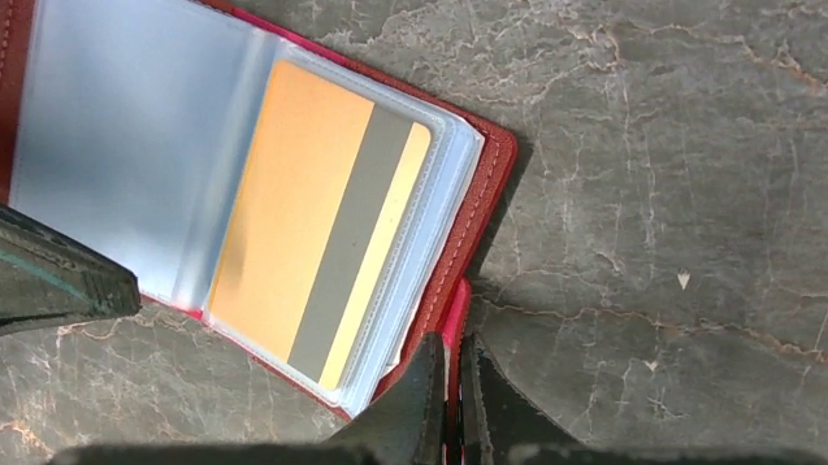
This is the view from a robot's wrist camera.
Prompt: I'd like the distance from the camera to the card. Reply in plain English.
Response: Somewhere near 15.9 centimetres.

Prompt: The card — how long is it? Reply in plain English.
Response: I'd put the card at 8.6 centimetres.

